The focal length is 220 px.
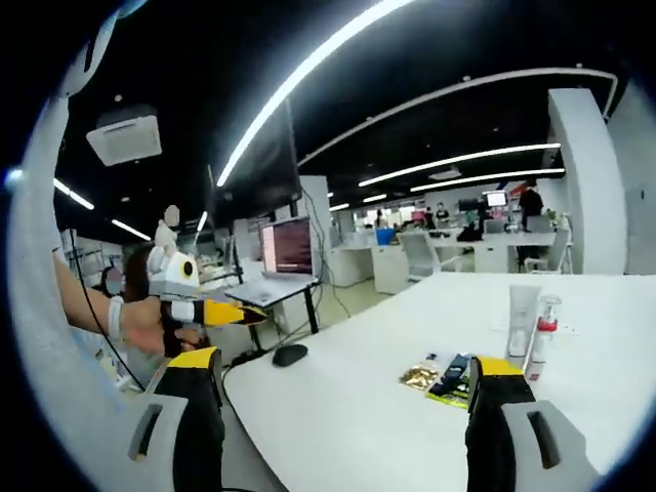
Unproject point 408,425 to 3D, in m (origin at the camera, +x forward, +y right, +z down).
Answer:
(0.246, 0.100, 0.258)

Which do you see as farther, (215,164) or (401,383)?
(215,164)

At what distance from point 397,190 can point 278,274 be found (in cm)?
546.4

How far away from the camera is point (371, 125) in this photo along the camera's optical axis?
9.886ft

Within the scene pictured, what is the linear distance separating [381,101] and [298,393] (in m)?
3.144

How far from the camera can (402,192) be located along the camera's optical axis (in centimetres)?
571.9

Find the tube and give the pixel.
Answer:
[521,321]

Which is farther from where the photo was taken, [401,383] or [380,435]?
[401,383]

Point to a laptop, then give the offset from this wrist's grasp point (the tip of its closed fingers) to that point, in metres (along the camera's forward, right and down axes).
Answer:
(287,251), offset (0.731, -0.234, -0.078)

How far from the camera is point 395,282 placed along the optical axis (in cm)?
286.1

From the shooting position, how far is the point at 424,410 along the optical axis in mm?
271

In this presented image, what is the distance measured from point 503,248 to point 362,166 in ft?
12.681

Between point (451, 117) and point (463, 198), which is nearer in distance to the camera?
point (451, 117)

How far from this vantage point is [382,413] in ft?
0.937

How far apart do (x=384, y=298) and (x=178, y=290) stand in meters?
2.820

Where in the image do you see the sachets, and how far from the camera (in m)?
(442,377), 0.337 m

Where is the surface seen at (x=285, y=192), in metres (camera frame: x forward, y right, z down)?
(0.658, -0.183, -0.209)

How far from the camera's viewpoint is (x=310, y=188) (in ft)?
15.433

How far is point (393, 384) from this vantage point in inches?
14.08

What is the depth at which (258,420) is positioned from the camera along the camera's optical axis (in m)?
0.281
